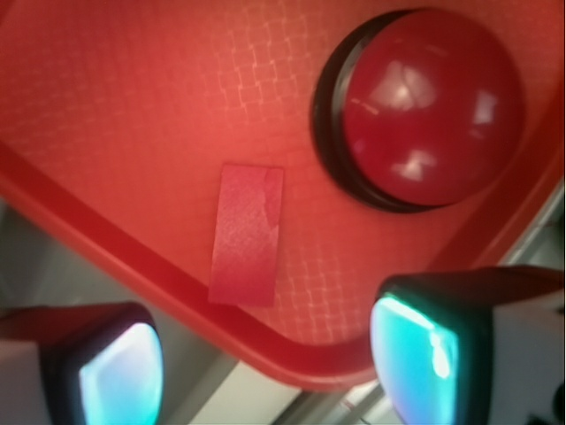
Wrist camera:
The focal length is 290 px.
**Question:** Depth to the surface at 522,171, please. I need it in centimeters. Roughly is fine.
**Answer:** 13 centimeters

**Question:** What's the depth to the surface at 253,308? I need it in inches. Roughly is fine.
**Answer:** 6 inches

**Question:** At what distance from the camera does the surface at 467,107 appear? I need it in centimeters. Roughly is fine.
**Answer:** 9 centimeters

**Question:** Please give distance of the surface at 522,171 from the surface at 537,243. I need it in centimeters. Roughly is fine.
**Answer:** 4 centimeters

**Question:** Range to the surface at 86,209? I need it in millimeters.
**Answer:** 149 millimeters

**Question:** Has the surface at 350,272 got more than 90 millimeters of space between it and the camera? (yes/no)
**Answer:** yes

